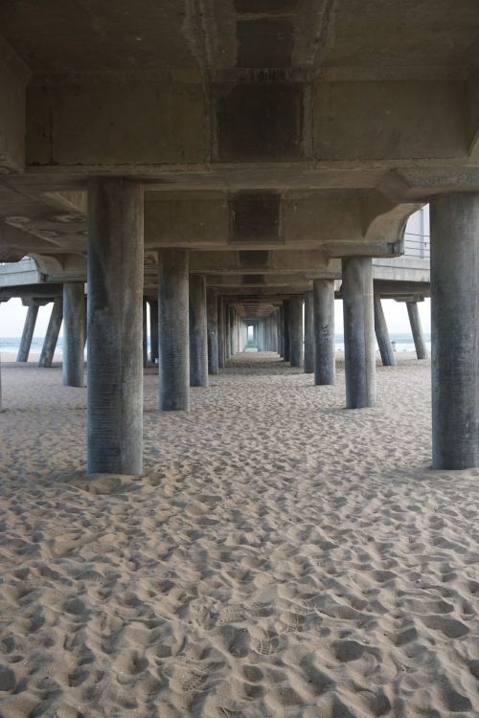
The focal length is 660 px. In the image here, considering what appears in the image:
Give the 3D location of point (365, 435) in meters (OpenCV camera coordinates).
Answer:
(2.05, 1.24, 10.83)

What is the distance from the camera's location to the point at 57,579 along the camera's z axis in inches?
186

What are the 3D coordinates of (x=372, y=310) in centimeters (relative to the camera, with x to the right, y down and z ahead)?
(296, -108, 1483)

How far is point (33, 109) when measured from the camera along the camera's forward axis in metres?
7.14

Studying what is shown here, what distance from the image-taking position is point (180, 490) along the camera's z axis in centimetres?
728

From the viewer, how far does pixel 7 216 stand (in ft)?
32.9

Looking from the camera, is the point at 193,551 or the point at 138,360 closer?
the point at 193,551

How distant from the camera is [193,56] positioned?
6.52 m

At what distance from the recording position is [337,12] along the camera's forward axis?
5629mm

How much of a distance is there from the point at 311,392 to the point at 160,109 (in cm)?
1235

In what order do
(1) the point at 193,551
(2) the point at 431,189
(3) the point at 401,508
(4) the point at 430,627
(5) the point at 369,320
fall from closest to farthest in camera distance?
1. (4) the point at 430,627
2. (1) the point at 193,551
3. (3) the point at 401,508
4. (2) the point at 431,189
5. (5) the point at 369,320

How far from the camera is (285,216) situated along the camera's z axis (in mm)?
12516

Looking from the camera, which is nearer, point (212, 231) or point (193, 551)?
point (193, 551)

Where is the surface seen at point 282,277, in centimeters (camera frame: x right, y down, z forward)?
(144, -277, 2244)

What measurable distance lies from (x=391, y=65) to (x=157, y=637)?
5.85 meters

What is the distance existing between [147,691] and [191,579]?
1468 millimetres

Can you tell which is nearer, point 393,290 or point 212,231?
point 212,231

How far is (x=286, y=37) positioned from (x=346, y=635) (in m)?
5.09

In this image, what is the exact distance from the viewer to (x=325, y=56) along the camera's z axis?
6512mm

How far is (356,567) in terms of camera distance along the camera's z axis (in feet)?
16.1

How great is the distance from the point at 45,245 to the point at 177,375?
13.7 feet

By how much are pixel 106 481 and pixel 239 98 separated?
4.46m

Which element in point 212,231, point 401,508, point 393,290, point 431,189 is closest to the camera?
point 401,508
